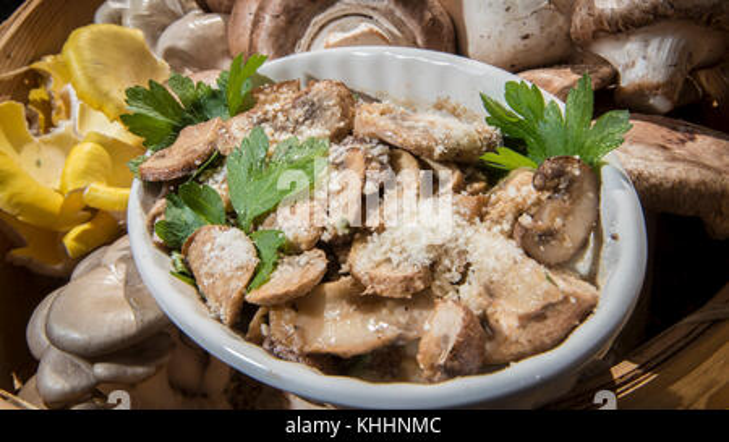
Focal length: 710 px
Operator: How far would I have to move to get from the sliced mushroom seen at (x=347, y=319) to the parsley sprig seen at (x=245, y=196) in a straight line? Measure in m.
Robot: Roughly 0.050 m
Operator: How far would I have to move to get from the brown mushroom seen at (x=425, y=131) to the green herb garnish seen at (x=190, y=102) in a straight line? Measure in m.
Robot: Roughly 0.088 m
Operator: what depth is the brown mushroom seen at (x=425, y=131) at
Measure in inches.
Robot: Roughly 8.2 in
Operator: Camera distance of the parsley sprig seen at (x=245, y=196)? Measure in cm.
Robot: Roughly 20.6 cm
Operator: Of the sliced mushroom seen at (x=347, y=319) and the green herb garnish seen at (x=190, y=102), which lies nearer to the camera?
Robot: The sliced mushroom
